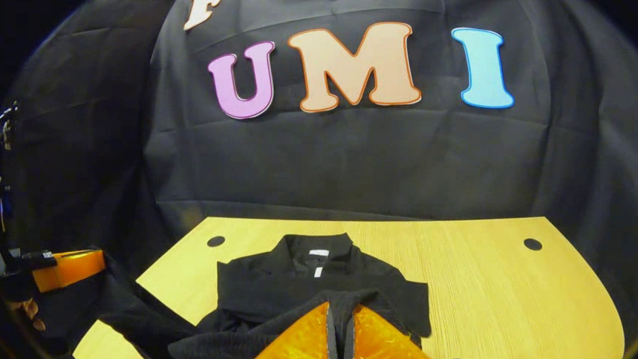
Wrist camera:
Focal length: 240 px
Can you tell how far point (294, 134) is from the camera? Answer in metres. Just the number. 0.787
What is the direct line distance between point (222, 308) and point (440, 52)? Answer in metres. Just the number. 0.874
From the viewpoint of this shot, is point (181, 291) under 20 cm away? No.
